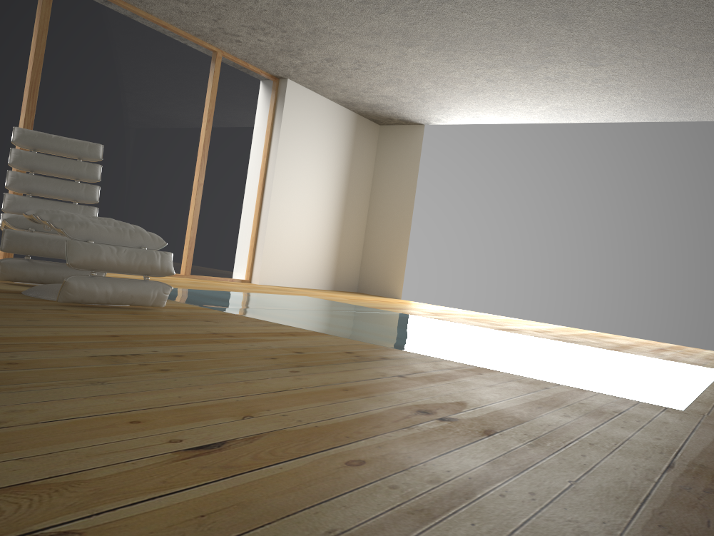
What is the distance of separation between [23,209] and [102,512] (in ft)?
12.2

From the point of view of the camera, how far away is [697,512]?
1.16 meters

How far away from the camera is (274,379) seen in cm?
185

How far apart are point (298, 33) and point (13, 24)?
237 cm

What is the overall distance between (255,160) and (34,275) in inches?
159

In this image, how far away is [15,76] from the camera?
16.3 ft

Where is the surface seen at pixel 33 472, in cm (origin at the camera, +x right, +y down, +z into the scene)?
(-46, 29, 91)

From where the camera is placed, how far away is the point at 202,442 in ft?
3.81

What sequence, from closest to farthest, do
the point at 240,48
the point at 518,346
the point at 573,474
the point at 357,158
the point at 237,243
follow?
the point at 573,474 < the point at 518,346 < the point at 240,48 < the point at 237,243 < the point at 357,158

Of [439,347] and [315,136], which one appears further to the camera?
[315,136]

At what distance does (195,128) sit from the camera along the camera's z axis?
6531 mm

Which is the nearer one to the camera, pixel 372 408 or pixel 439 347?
pixel 372 408

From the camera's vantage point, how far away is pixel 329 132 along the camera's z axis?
8171 mm

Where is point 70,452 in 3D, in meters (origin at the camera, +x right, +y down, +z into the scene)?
(-0.46, 0.29, 1.02)

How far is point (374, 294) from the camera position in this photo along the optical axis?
899cm

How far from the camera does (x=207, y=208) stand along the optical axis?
6803 millimetres

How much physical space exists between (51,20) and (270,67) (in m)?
2.46

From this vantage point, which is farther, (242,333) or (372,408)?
(242,333)

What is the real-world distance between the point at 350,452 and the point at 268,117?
6619 mm

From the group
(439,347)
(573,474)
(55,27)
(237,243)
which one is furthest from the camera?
(237,243)

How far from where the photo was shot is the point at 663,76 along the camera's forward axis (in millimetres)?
5677

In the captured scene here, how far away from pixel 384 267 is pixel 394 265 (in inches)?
6.6

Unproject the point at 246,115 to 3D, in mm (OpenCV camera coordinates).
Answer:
(-1253, -1729, 7112)
